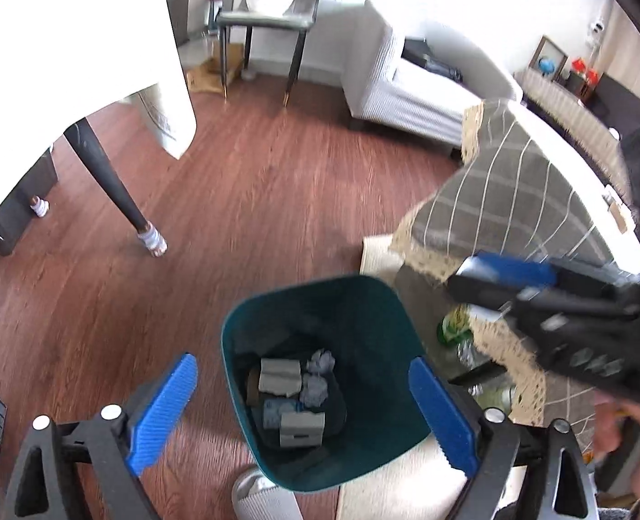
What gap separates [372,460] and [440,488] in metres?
0.404

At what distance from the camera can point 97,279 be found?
526 mm

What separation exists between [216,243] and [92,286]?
0.344 meters

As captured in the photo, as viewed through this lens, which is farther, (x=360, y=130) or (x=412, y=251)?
(x=360, y=130)

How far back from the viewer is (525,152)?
0.647 feet

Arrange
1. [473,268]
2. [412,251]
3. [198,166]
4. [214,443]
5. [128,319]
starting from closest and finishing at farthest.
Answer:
[473,268]
[412,251]
[214,443]
[128,319]
[198,166]

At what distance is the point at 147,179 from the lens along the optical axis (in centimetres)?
73.8

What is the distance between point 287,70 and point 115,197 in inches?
56.34

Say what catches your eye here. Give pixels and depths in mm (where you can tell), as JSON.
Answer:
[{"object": "grey checked tablecloth", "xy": [507, 190], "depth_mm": 223}, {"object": "bin", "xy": [230, 340]}, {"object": "white carton", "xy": [302, 429], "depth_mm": 414}]

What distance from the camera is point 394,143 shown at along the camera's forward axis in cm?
116.0

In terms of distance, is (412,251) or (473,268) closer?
(473,268)

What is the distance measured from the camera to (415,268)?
35.6 cm

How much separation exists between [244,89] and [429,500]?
175.4cm

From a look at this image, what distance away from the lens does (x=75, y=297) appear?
19.01 inches

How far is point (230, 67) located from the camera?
1194 millimetres

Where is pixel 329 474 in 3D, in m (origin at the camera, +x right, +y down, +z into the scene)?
(0.015, 0.233, 0.241)

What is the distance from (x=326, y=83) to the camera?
144.7 centimetres

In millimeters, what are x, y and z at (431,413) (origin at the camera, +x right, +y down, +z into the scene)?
(43, 56, 87)
